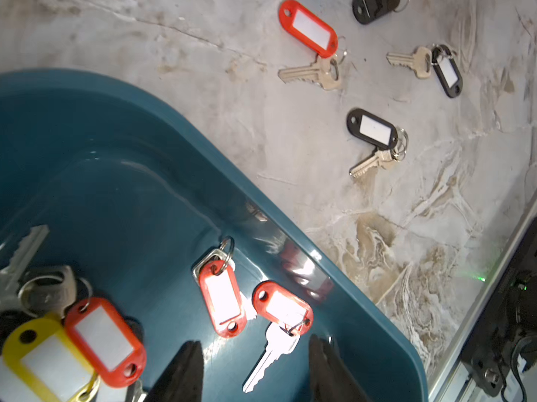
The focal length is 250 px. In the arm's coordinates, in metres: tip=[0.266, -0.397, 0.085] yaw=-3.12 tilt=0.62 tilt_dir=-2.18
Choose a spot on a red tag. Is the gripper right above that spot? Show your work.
Red tag: at (279, 306)
Where the gripper would land: (219, 302)
Gap right in the image ≈ 0.041 m
Gap up in the image ≈ -0.008 m
Image right, in the arm's axes = (cos(yaw), sin(yaw)) = (cos(-3.12), sin(-3.12)) = (-1.000, -0.022)
Image up, in the arm's axes = (-sin(yaw), cos(yaw)) = (0.022, -1.000)
Move = gap right × image right + gap up × image up = 0.041 × (-1.000, -0.022) + (-0.008) × (0.022, -1.000) = (-0.041, 0.007) m
Target = tip + move = (0.266, -0.397) + (-0.041, 0.007) = (0.225, -0.390) m
Length of the move = √((-0.041)² + 0.007²) = 0.042 m
Lined up (within 0.02 m)? 0.042 ≥ 0.02, so no
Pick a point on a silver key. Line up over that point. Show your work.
Silver key: at (282, 343)
Where the gripper would land: (219, 302)
Gap right in the image ≈ 0.046 m
Gap up in the image ≈ -0.034 m
Image right, in the arm's axes = (cos(yaw), sin(yaw)) = (cos(-3.12), sin(-3.12)) = (-1.000, -0.022)
Image up, in the arm's axes = (-sin(yaw), cos(yaw)) = (0.022, -1.000)
Move = gap right × image right + gap up × image up = 0.046 × (-1.000, -0.022) + (-0.034) × (0.022, -1.000) = (-0.047, 0.033) m
Target = tip + move = (0.266, -0.397) + (-0.047, 0.033) = (0.219, -0.364) m
Length of the move = √((-0.047)² + 0.033²) = 0.057 m
Lined up to begin with (within 0.02 m)? 0.057 ≥ 0.02, so no
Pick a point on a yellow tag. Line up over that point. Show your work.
Yellow tag: at (44, 358)
Where the gripper would land: (219, 302)
Gap right in the image ≈ -0.084 m
Gap up in the image ≈ -0.013 m
Image right, in the arm's axes = (cos(yaw), sin(yaw)) = (cos(-3.12), sin(-3.12)) = (-1.000, -0.022)
Image up, in the arm's axes = (-sin(yaw), cos(yaw)) = (0.022, -1.000)
Move = gap right × image right + gap up × image up = -0.084 × (-1.000, -0.022) + (-0.013) × (0.022, -1.000) = (0.084, 0.015) m
Target = tip + move = (0.266, -0.397) + (0.084, 0.015) = (0.350, -0.382) m
Length of the move = √(0.084² + 0.015²) = 0.085 m
Lined up to begin with (within 0.02 m)? 0.085 ≥ 0.02, so no
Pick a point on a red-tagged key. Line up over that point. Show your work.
Red-tagged key: at (299, 21)
Where the gripper would land: (219, 302)
Gap right in the image ≈ 0.057 m
Gap up in the image ≈ 0.177 m
Image right, in the arm's axes = (cos(yaw), sin(yaw)) = (cos(-3.12), sin(-3.12)) = (-1.000, -0.022)
Image up, in the arm's axes = (-sin(yaw), cos(yaw)) = (0.022, -1.000)
Move = gap right × image right + gap up × image up = 0.057 × (-1.000, -0.022) + 0.177 × (0.022, -1.000) = (-0.053, -0.178) m
Target = tip + move = (0.266, -0.397) + (-0.053, -0.178) = (0.213, -0.575) m
Length of the move = √((-0.053)² + (-0.178)²) = 0.186 m
Lined up to begin with (within 0.02 m)? 0.186 ≥ 0.02, so no
